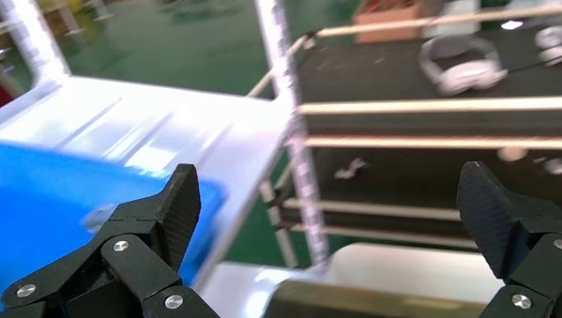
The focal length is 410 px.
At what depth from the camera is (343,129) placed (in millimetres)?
1180

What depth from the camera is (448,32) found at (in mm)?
1510

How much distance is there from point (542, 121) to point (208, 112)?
0.791 m

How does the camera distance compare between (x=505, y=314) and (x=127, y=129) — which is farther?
(x=127, y=129)

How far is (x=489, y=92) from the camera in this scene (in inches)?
41.91

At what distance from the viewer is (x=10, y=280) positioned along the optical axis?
45.0 cm

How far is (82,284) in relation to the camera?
103mm

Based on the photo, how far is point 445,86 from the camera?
3.753 ft

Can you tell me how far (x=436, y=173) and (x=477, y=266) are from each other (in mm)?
849

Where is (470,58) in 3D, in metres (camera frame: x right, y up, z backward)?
(0.595, 0.315, -1.241)

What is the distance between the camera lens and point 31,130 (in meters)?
0.785

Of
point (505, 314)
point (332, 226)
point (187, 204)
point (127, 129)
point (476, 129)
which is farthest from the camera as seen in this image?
point (332, 226)

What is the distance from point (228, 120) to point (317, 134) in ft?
1.825

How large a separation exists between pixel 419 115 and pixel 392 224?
0.433m

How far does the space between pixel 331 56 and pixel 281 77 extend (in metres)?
1.062

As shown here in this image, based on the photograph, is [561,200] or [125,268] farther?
[561,200]

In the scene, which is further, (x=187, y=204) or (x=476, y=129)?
(x=476, y=129)

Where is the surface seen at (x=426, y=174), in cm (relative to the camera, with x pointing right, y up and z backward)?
(54.4, -5.9, -149.6)

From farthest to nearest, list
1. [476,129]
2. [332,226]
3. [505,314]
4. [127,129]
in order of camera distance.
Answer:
1. [332,226]
2. [476,129]
3. [127,129]
4. [505,314]

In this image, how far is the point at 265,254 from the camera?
1.841 meters

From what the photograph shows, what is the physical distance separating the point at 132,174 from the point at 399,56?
1228 mm

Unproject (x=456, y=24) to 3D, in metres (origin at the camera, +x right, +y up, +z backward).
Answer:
(0.687, 0.525, -1.549)

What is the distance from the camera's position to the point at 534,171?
137.9 cm
